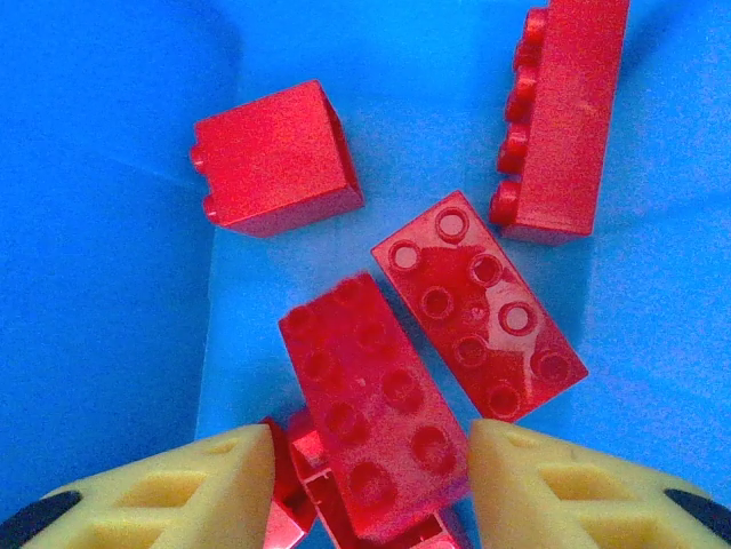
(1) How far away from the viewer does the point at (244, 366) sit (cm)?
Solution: 15.6
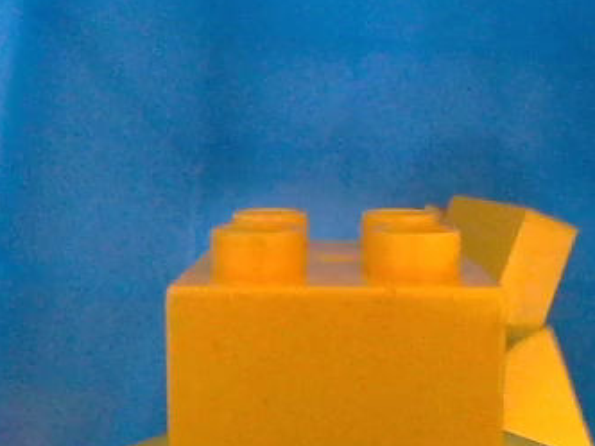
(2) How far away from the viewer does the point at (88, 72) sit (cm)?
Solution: 12.0
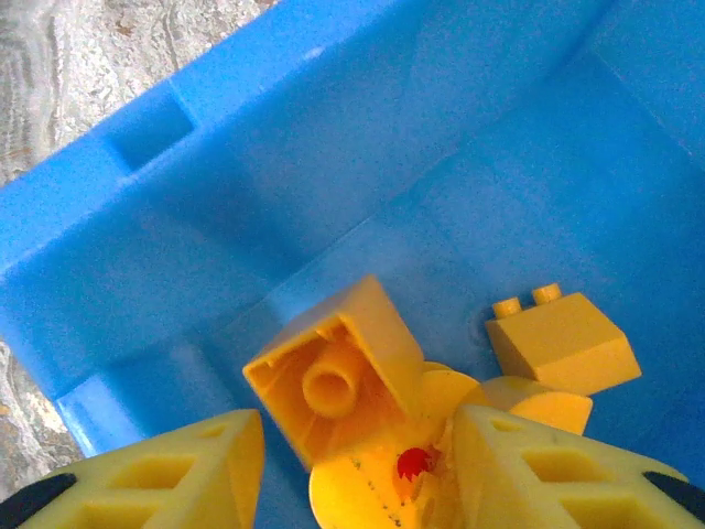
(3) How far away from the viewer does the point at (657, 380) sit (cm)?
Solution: 16.0
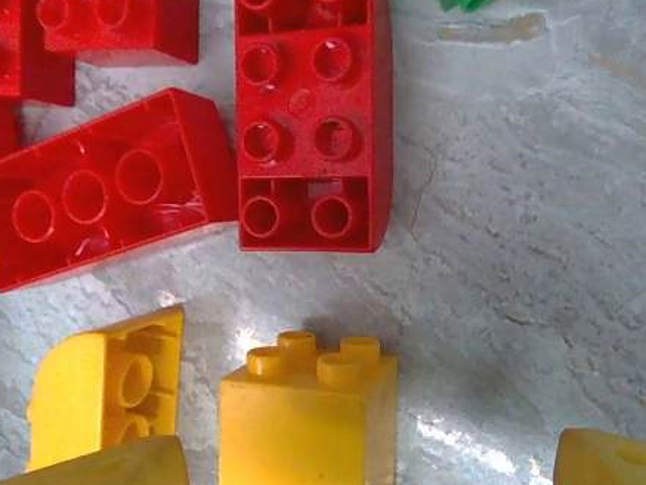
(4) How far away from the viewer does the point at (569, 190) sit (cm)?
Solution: 12.5
